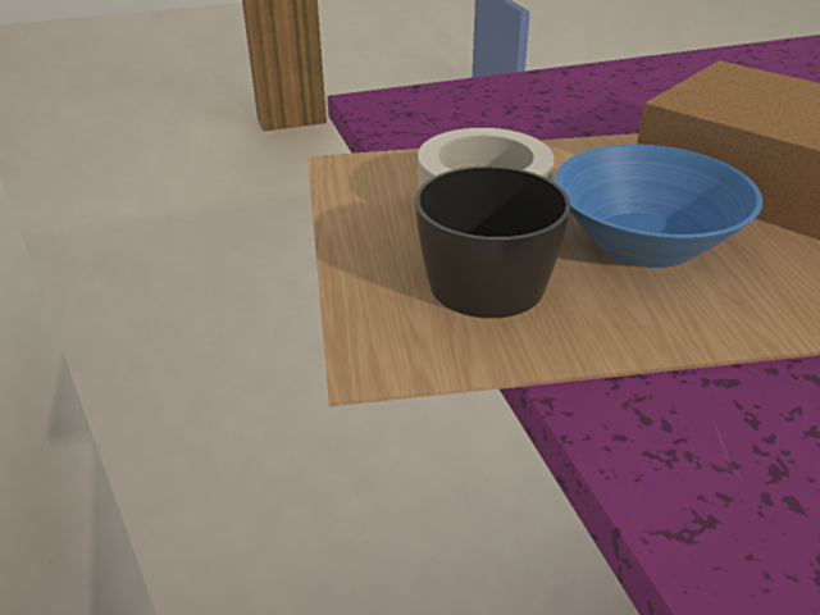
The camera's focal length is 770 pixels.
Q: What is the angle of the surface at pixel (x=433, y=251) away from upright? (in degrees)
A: Approximately 8 deg
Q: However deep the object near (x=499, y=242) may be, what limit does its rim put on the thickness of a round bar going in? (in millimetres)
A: Approximately 96 mm
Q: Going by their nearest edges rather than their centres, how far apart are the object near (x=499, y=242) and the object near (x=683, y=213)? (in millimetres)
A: Approximately 15 mm
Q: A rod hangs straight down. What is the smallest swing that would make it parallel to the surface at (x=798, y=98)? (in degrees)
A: Approximately 90 deg
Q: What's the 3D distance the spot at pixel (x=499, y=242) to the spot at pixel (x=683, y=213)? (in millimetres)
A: Approximately 215 mm
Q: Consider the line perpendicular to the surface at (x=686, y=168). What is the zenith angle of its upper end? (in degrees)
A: Approximately 56 deg
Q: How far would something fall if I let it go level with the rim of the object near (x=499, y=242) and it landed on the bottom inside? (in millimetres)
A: Approximately 61 mm
